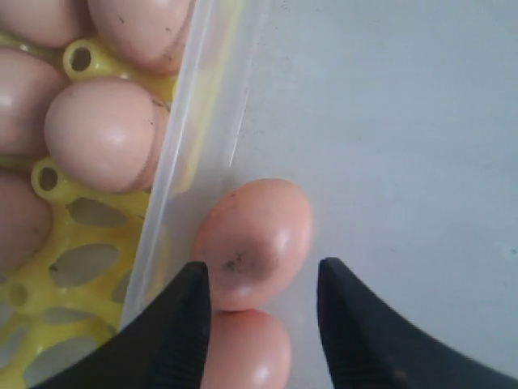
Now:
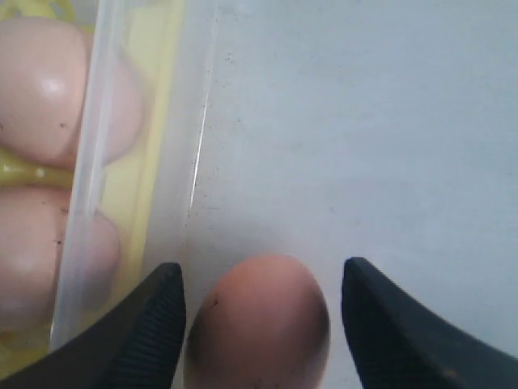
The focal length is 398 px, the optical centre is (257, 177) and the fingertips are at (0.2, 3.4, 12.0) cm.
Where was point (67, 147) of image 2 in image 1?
[167, 50]
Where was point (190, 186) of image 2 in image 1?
[240, 111]
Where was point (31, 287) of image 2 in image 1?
[127, 155]
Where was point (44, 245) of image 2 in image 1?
[140, 123]
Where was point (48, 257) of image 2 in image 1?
[144, 134]
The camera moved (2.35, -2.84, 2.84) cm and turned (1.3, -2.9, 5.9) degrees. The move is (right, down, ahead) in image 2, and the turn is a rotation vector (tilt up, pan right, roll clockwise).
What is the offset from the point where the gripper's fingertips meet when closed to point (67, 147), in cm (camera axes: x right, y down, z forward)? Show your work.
In image 1: (167, 50)
Lens distortion: small
With the camera's turn undone = (167, 50) rotated by (-1.3, 2.9, -5.9) degrees = (177, 70)
Disparity in x = 177 − 67 = 110 px
Pixels from centre = 177 − 257 = -80 px
Depth = (focal length × move right − pixels from centre × move ahead) ÷ disparity = (398 × 2.35 − (-80) × 2.84) ÷ 110 = (935.3 − (-227.2)) ÷ 110 = 1162.5 ÷ 110 = 10.6 cm
Right of the camera = (x − centre x) × depth ÷ focal length = (67 − 257) × 10.6 ÷ 398 = -5.1 cm
Down from the camera = (y − centre y) × depth ÷ focal length = (147 − 177) × 10.6 ÷ 398 = -0.8 cm
From the fingertips = (right, down, depth) − fingertips = (-5.1, -0.8, 10.6) − (0.2, 3.4, 12.0) = (-5.3, -4.2, -1.4) cm
Is that point where the fingertips would close? no
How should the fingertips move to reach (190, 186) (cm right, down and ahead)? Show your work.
In image 1: (240, 111)
Lens distortion: small
With the camera's turn undone = (240, 111) rotated by (-1.3, 2.9, -5.9) degrees = (254, 121)
Disparity in y = 121 − 186 = -65 px
Pixels from centre = 121 − 177 = -56 px
Depth = (focal length × move down − pixels from centre × move ahead) ÷ disparity = (398 × (-2.84) − (-56) × 2.84) ÷ (-65) = (-1130.32 − (-159.04)) ÷ (-65) = -971.28 ÷ (-65) = 14.9 cm
Right of the camera = (x − centre x) × depth ÷ focal length = (190 − 257) × 14.9 ÷ 398 = -2.5 cm
Down from the camera = (y − centre y) × depth ÷ focal length = (186 − 177) × 14.9 ÷ 398 = 0.3 cm
From the fingertips = (right, down, depth) − fingertips = (-2.5, 0.3, 14.9) − (0.2, 3.4, 12.0) = (-2.7, -3.1, 2.9) cm
Is that point where the fingertips would close? no
